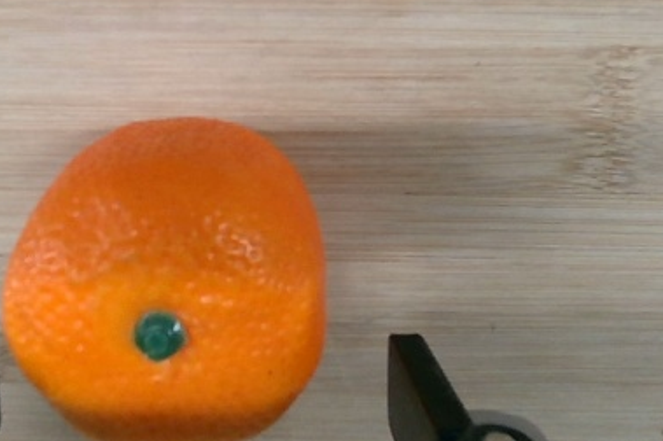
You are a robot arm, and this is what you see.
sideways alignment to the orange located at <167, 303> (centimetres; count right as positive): -0.2
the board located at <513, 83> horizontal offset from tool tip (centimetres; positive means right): 7.7
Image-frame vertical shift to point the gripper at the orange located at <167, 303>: up
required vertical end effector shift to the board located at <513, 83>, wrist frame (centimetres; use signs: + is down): -7.2
